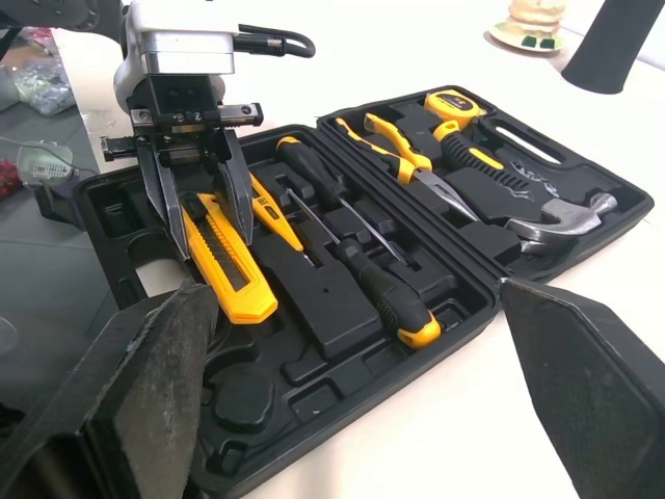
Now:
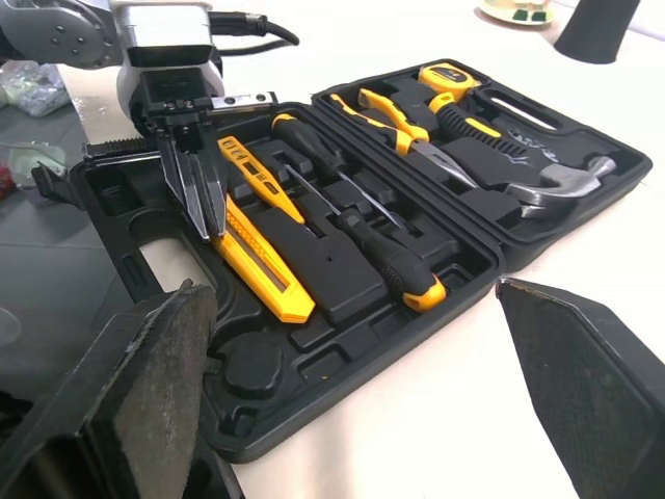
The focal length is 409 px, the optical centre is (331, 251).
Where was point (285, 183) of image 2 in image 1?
[286, 207]
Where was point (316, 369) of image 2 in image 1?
[308, 403]
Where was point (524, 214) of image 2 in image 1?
[523, 249]
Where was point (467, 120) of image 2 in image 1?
[470, 149]
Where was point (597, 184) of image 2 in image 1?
[598, 222]
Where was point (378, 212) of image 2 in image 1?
[377, 242]
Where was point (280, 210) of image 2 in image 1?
[279, 236]
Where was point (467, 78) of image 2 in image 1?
[472, 106]
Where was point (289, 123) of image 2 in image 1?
[293, 146]
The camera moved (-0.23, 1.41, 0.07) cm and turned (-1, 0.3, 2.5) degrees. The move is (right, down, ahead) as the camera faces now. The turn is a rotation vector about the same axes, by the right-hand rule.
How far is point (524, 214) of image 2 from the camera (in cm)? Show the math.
Same point in image 1: (523, 249)
Lens distortion: small
With the camera's turn undone = (523, 249) rotated by (1, -0.3, -2.5) degrees = (520, 234)
Disparity in y = 234 - 214 = 20 px
Pixels from centre = 234 - 251 = -17 px
Depth = (focal length · move down - pixels from centre · move ahead) / disparity = (409 · 1.41 - (-17) · 0.07) / 20 = (576.69 - (-1.19)) / 20 = 577.88 / 20 = 28.9 cm
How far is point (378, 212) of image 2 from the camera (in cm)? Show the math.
Same point in image 1: (377, 242)
Lens distortion: small
With the camera's turn undone = (377, 242) rotated by (1, -0.3, -2.5) degrees = (374, 233)
Disparity in y = 233 - 212 = 21 px
Pixels from centre = 233 - 251 = -18 px
Depth = (focal length · move down - pixels from centre · move ahead) / disparity = (409 · 1.41 - (-18) · 0.07) / 21 = (576.69 - (-1.26)) / 21 = 577.95 / 21 = 27.5 cm
